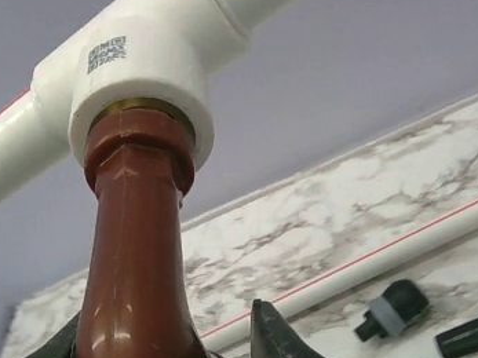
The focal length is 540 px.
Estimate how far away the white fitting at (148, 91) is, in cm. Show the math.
True size ≈ 3.4 cm
Edge pixels: (75, 89), (205, 94)
Apparent size = √((205 − 75)² + (94 − 89)²) = 130 px
Distance = focal length × true size ÷ apparent size = 540 × 3.4 ÷ 130 = 14.1 cm
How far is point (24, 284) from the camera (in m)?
0.962
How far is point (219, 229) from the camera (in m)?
0.735
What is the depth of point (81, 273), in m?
0.903
